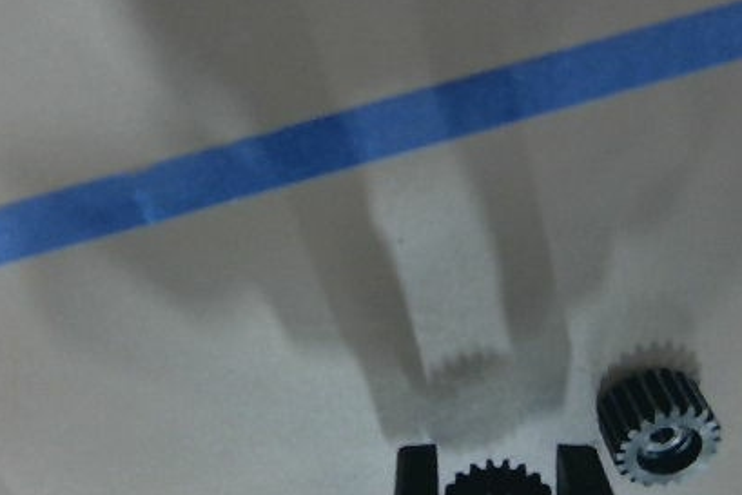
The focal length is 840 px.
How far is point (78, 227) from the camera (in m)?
0.13
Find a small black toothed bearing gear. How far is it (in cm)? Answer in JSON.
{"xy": [657, 423], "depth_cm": 15.7}
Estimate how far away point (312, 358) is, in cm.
15.2
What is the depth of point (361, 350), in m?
0.15
